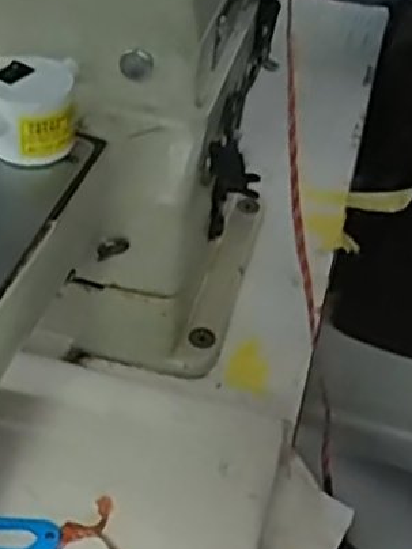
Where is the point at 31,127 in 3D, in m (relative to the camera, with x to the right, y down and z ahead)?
(-0.069, -0.058, 0.331)

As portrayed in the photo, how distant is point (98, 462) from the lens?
40.2 cm

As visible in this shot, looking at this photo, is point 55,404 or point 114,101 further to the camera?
point 55,404

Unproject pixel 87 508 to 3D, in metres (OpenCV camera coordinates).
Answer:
(-0.055, 0.109, 0.386)

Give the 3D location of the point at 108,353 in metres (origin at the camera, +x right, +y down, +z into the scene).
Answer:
(-0.056, 0.046, 0.476)

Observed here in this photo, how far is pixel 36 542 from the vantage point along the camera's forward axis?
1.210 feet

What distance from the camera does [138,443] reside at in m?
0.410

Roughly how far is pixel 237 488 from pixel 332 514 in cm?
7.1

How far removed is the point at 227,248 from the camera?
0.557 m

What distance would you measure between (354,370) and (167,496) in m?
0.398

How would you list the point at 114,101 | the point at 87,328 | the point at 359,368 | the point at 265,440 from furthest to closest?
the point at 359,368 → the point at 87,328 → the point at 265,440 → the point at 114,101

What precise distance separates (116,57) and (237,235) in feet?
0.682

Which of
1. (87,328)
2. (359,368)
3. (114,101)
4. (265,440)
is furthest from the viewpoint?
(359,368)

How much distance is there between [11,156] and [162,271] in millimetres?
108

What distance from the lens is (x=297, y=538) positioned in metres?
0.418

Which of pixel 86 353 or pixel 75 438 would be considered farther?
pixel 86 353

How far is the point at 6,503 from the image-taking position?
38.7 cm

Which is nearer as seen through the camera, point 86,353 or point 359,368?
point 86,353

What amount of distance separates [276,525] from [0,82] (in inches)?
9.76

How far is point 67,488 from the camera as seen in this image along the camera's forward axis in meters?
0.391

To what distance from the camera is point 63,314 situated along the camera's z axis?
46.9cm

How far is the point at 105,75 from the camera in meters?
0.375

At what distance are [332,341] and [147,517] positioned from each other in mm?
423
